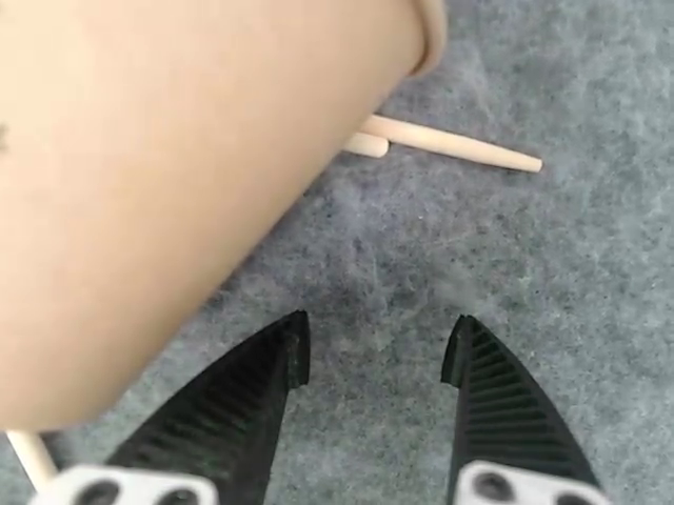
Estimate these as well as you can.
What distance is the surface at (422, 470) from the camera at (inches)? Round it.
approx. 6 in

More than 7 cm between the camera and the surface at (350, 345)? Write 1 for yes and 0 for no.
1

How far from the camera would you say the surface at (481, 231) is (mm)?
approx. 140 mm

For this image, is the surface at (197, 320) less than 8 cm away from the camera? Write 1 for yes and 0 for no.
0

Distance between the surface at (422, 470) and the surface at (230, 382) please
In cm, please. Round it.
approx. 8 cm

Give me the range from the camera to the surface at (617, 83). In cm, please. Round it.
approx. 14 cm

